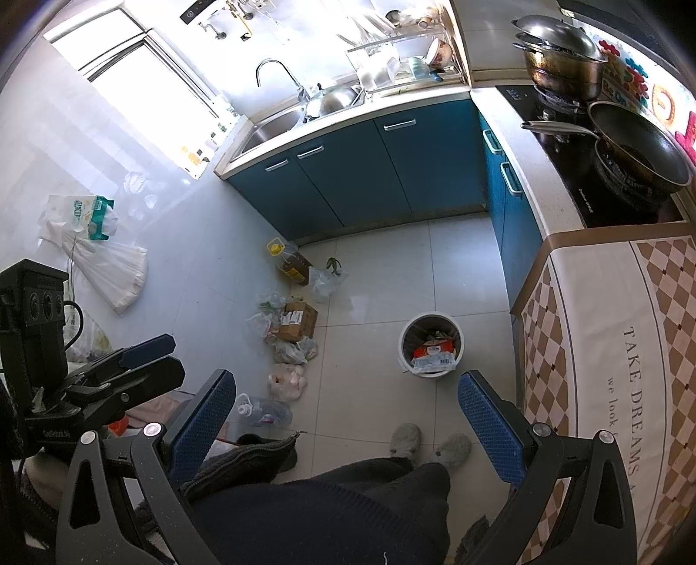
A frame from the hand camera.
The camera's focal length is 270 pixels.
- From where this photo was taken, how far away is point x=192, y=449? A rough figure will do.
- 72 mm
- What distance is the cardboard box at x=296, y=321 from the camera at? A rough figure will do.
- 1342 mm
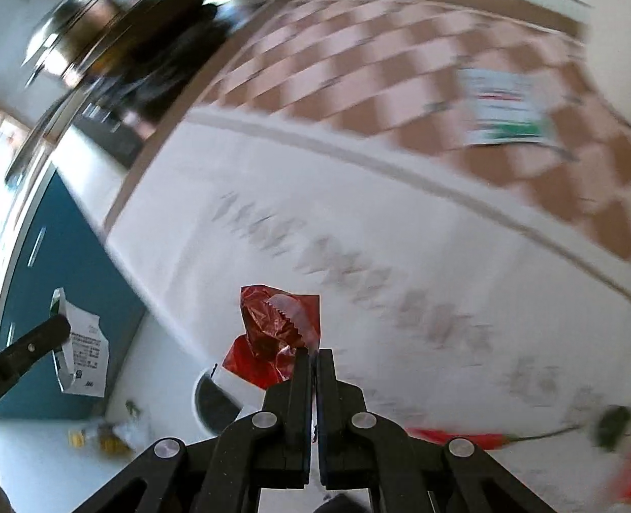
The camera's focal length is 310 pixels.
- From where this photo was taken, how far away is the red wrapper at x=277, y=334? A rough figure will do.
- 124 mm
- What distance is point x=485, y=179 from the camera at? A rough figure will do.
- 195 mm
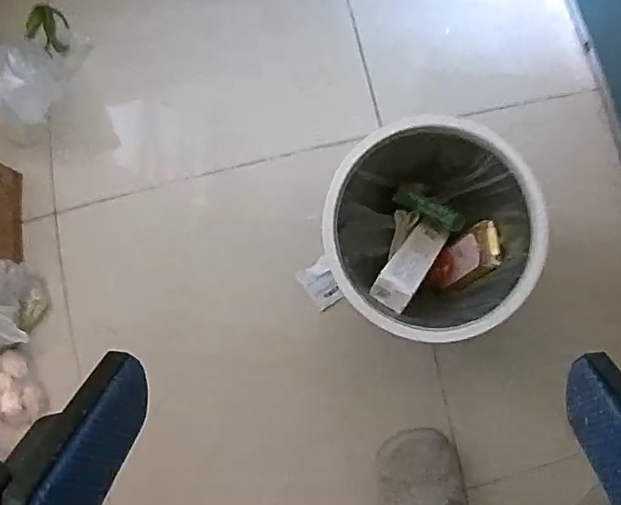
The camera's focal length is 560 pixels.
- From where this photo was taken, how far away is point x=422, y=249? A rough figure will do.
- 663 mm
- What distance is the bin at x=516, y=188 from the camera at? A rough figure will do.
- 563 mm
